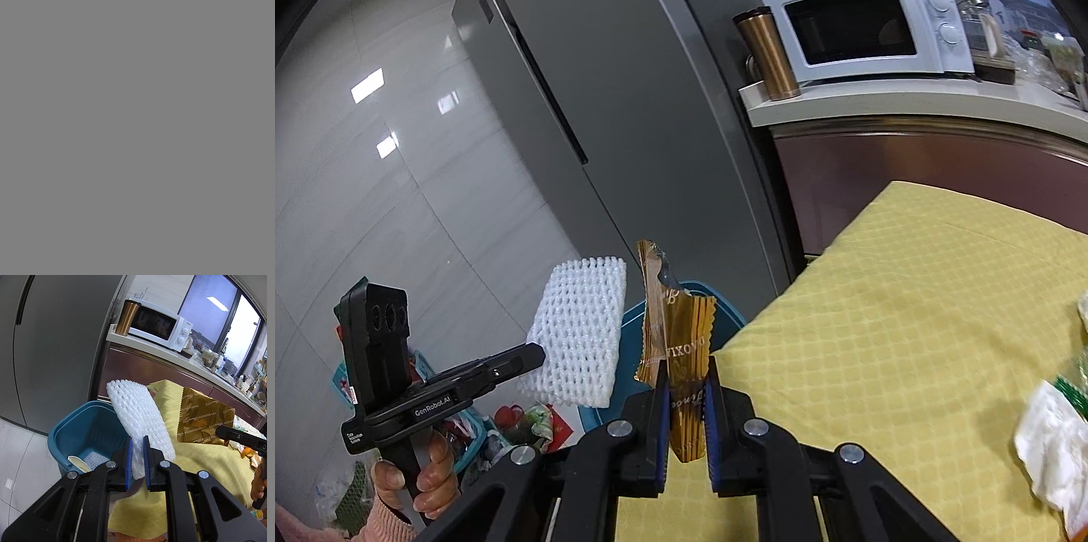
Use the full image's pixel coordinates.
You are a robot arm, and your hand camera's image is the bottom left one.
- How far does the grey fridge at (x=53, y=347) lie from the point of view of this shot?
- 0.454m
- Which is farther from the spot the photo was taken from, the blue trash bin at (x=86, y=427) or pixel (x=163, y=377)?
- pixel (x=163, y=377)
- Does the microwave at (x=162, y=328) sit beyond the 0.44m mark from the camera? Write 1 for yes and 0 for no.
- 1
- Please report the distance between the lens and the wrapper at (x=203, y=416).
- 0.175m
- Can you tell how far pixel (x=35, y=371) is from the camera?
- 0.510m
